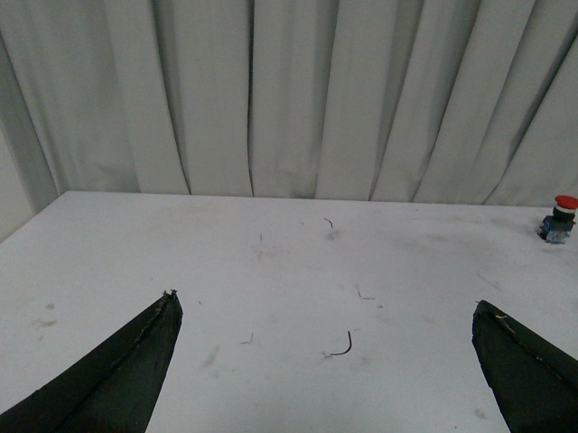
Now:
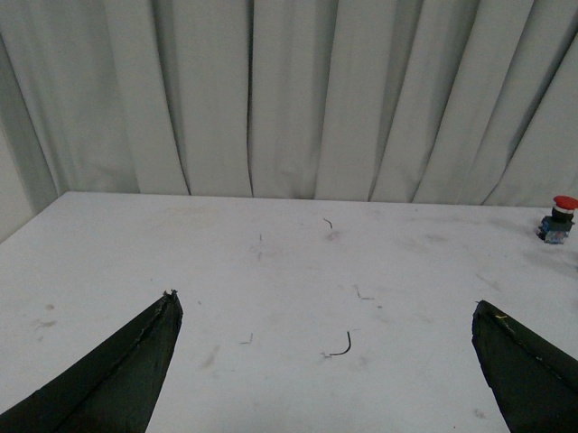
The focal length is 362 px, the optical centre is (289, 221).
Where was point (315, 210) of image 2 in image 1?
[316, 210]
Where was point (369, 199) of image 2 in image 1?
[370, 199]
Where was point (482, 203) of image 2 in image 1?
[483, 203]
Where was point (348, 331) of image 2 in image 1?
[348, 331]
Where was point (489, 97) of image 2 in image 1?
[491, 97]
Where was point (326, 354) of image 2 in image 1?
[327, 355]
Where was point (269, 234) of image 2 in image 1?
[270, 233]
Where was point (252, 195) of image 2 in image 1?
[252, 194]
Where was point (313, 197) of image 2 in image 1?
[314, 196]
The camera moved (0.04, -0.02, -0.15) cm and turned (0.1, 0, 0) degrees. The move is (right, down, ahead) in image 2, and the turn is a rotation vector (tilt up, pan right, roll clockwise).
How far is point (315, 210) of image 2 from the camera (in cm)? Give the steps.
In image 1: (316, 210)
Lens distortion: small
With the camera's turn undone = (316, 210) rotated by (-0.1, 0, 0) degrees = (316, 211)
Parallax in x = 316 - 315 = 1 px, too small to triangulate
Estimated depth ≈ 67.1 cm
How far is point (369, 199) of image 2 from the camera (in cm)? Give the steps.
In image 1: (370, 199)
Lens distortion: small
With the camera's turn undone = (370, 199) rotated by (-0.1, 0, 0) degrees = (370, 200)
Parallax in x = 370 - 369 = 1 px, too small to triangulate
Estimated depth ≈ 70.5 cm
